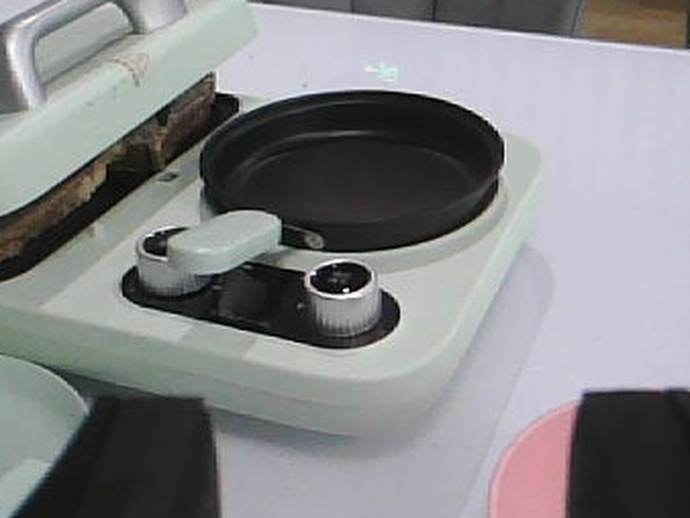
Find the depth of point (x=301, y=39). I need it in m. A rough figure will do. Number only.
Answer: 0.93
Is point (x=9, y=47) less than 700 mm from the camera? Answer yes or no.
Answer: Yes.
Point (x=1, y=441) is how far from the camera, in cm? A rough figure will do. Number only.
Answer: 46
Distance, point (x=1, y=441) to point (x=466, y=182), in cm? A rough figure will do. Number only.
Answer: 26
